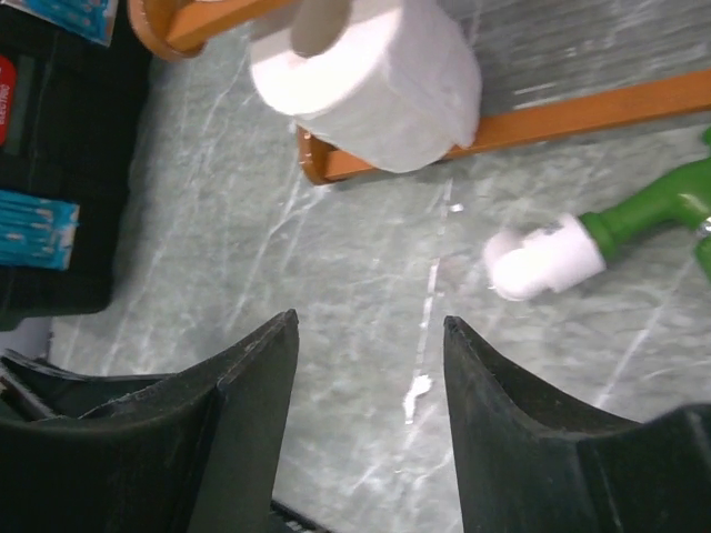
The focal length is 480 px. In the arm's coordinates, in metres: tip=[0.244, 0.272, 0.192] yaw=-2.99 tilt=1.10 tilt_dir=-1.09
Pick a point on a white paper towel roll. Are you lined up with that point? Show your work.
White paper towel roll: pixel (362, 63)
Going straight down, the gripper lands at: (534, 327)
Gap right in the image ≈ -0.040 m
Gap up in the image ≈ 0.124 m
Image right, in the arm's axes = (cos(yaw), sin(yaw)) = (cos(-2.99), sin(-2.99)) = (-0.989, -0.151)
Image up, in the arm's axes = (-sin(yaw), cos(yaw)) = (0.151, -0.989)
Move = gap right * image right + gap up * image up = -0.040 * (-0.989, -0.151) + 0.124 * (0.151, -0.989) = (0.058, -0.117) m
New position = tip + move = (0.244, 0.272) + (0.058, -0.117) = (0.302, 0.155) m
Length of the move = sqrt(0.058^2 + (-0.117)^2) = 0.131 m
Lined up (within 0.02 m)? 0.131 >= 0.02, so no
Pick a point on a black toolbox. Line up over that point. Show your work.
Black toolbox: pixel (39, 141)
Going straight down, the gripper lands at: (534, 327)
Gap right in the image ≈ -0.408 m
Gap up in the image ≈ 0.168 m
Image right, in the arm's axes = (cos(yaw), sin(yaw)) = (cos(-2.99), sin(-2.99)) = (-0.989, -0.151)
Image up, in the arm's axes = (-sin(yaw), cos(yaw)) = (0.151, -0.989)
Move = gap right * image right + gap up * image up = -0.408 * (-0.989, -0.151) + 0.168 * (0.151, -0.989) = (0.429, -0.105) m
New position = tip + move = (0.244, 0.272) + (0.429, -0.105) = (0.673, 0.167) m
Length of the move = sqrt(0.429^2 + (-0.105)^2) = 0.442 m
Lined up to begin with (within 0.02 m)? 0.442 >= 0.02, so no
